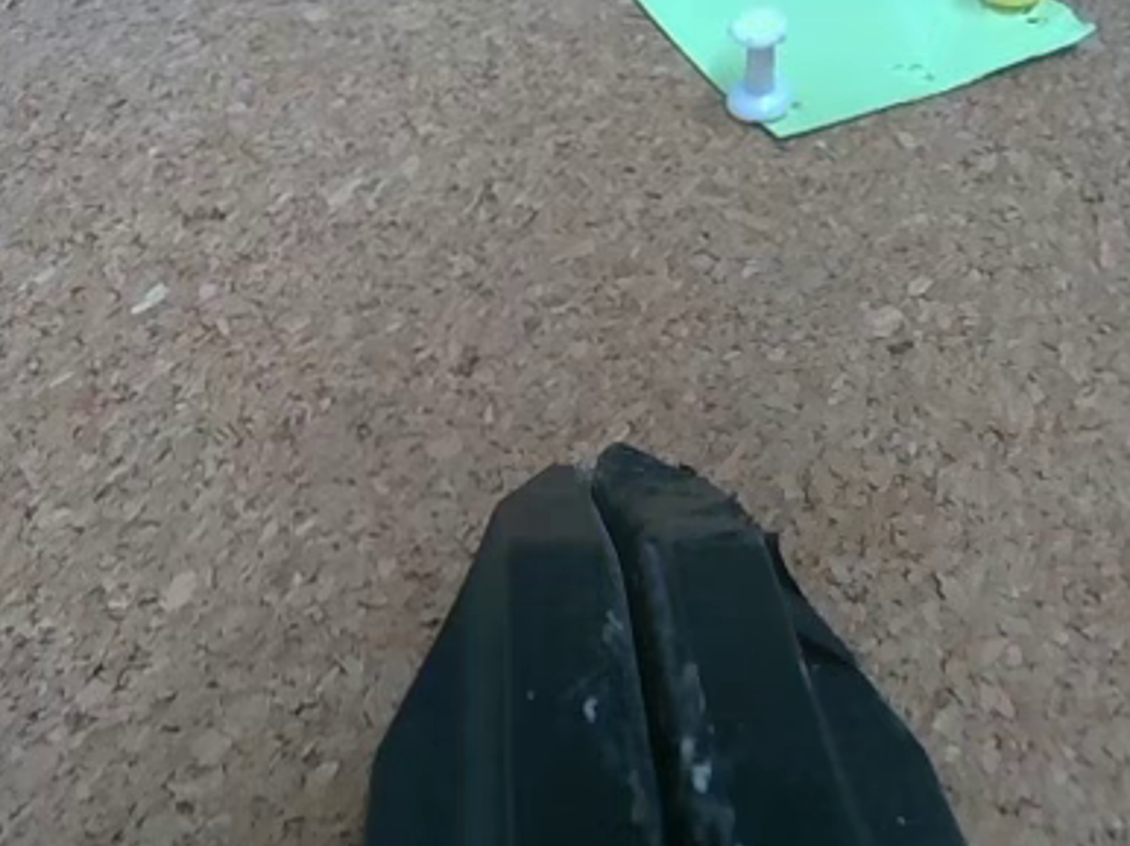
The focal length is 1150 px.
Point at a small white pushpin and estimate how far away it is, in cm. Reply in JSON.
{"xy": [759, 100], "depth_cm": 14.0}
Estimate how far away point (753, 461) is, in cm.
11.0
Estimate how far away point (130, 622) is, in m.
0.101
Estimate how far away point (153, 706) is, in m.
0.096
